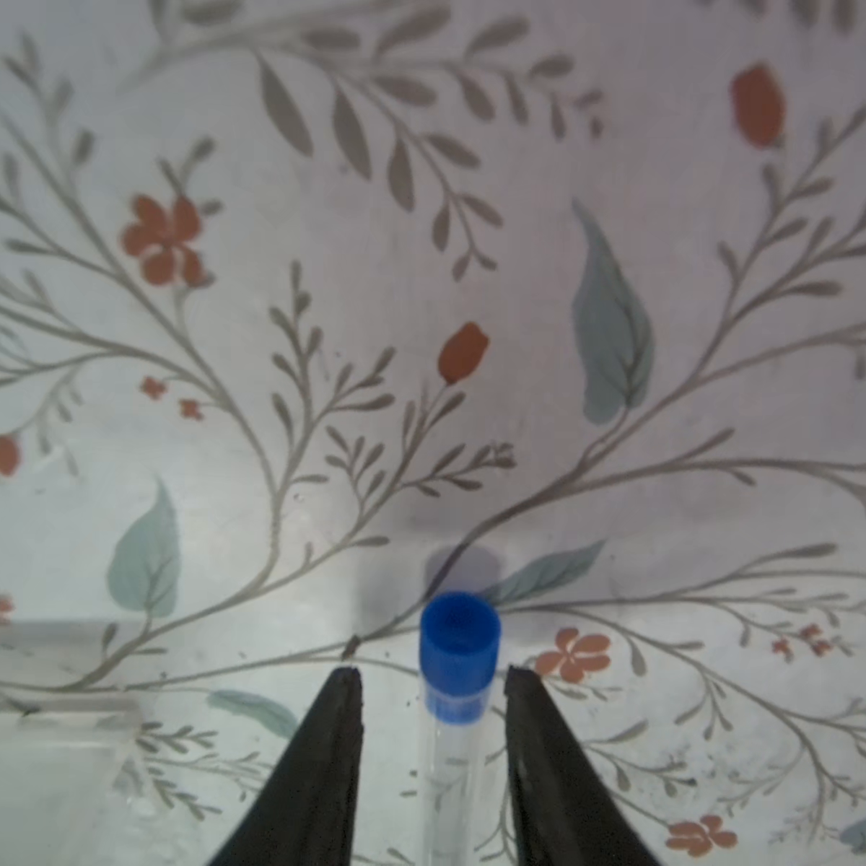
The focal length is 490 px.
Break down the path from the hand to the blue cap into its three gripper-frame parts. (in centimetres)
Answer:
right 0.6 cm, up 1.4 cm, forward 0.4 cm
